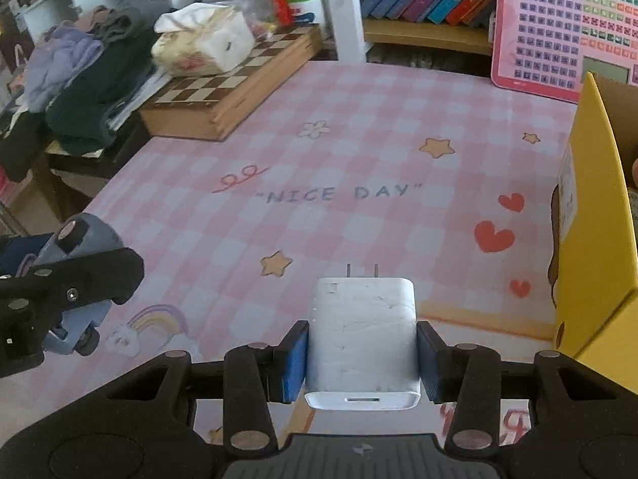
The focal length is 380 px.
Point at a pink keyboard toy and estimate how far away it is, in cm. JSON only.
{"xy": [601, 19], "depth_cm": 35.9}
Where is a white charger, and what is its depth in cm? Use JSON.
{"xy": [363, 344], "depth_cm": 12.7}
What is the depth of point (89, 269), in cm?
11.7
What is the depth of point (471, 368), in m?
0.085
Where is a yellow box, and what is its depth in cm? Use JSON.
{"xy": [606, 217], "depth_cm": 17.7}
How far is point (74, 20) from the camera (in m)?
0.696
